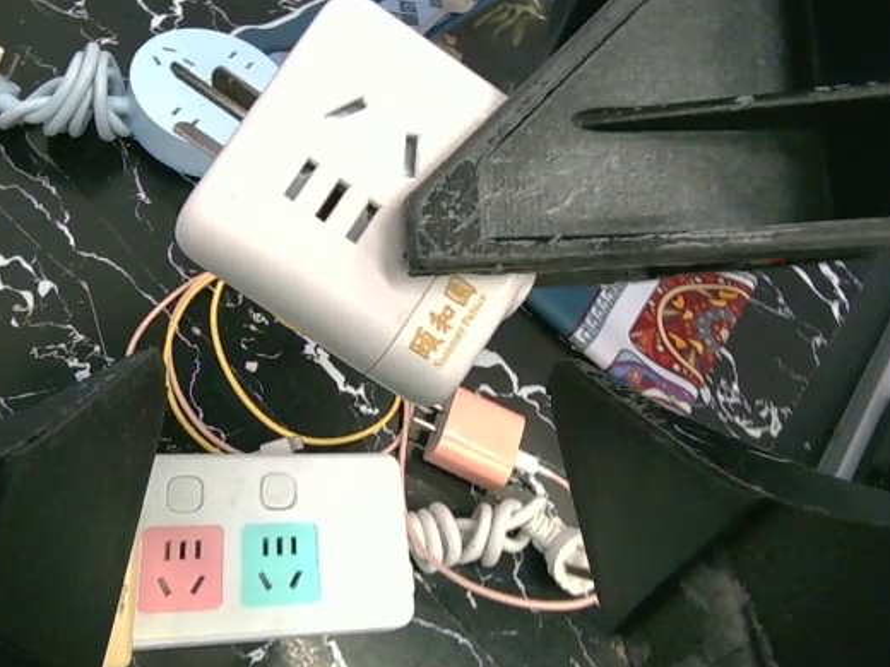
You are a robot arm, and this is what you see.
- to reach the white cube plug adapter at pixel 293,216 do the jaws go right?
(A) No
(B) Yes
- (A) No
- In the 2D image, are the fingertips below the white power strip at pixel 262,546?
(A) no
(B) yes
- (A) no
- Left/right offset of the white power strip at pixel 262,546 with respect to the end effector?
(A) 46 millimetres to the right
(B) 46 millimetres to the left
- (B) 46 millimetres to the left
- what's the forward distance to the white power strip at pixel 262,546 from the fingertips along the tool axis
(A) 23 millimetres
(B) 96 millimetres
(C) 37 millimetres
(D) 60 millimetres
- (A) 23 millimetres
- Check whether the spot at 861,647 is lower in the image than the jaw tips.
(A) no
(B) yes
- (B) yes
